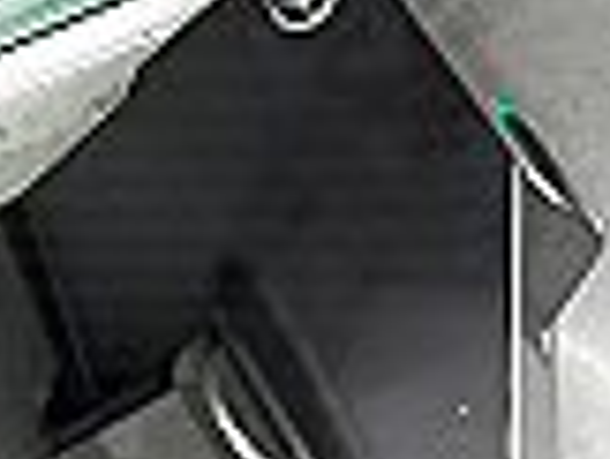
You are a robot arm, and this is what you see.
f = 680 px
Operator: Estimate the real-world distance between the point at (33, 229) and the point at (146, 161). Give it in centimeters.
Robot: 14.2cm.
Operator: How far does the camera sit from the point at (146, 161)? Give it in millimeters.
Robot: 563mm.
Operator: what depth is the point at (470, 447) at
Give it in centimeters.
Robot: 45.8cm.
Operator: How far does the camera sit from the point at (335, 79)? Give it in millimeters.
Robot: 512mm.
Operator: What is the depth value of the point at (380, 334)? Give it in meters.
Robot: 0.483m.
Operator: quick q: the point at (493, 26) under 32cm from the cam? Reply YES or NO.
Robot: NO.
